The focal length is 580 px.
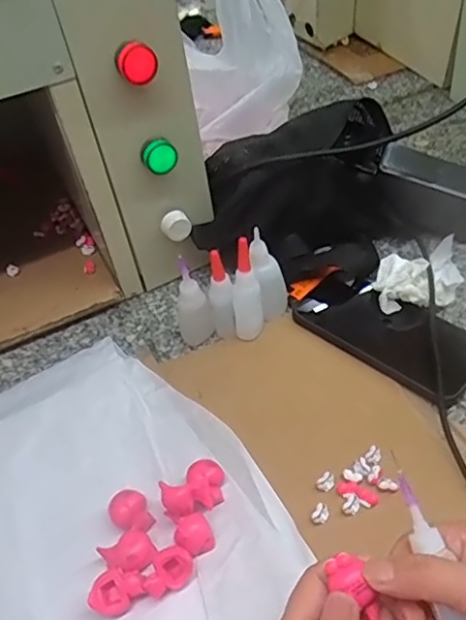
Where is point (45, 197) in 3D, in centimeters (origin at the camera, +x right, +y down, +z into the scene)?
(-22.6, -13.5, 71.7)

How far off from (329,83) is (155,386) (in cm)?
59.3

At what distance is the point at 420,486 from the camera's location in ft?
1.303

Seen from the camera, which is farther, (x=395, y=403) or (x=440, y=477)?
(x=395, y=403)

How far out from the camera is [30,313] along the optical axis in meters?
0.553

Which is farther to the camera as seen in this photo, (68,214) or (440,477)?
(68,214)

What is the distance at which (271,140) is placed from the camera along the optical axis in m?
0.575

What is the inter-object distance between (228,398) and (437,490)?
17.2cm

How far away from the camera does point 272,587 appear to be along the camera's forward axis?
0.354 meters

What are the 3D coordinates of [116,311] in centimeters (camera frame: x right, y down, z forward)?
(-11.3, 0.2, 57.3)

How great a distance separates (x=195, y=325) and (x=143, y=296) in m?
0.088

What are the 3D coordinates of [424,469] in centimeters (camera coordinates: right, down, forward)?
(13.9, 11.6, 40.8)

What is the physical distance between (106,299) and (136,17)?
246 millimetres

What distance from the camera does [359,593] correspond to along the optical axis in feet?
0.926

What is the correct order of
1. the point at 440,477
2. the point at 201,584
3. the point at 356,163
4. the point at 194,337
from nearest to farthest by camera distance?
the point at 201,584 < the point at 440,477 < the point at 194,337 < the point at 356,163

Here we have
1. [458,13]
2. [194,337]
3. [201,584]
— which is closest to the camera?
[201,584]

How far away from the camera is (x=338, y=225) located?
0.577 metres

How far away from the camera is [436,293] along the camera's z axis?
51.5cm

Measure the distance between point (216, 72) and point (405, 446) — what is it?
1.592 ft

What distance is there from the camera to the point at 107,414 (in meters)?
0.459

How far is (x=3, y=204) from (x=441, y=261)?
1.656ft

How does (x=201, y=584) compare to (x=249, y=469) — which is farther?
(x=249, y=469)

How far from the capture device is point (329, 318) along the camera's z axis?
1.808ft
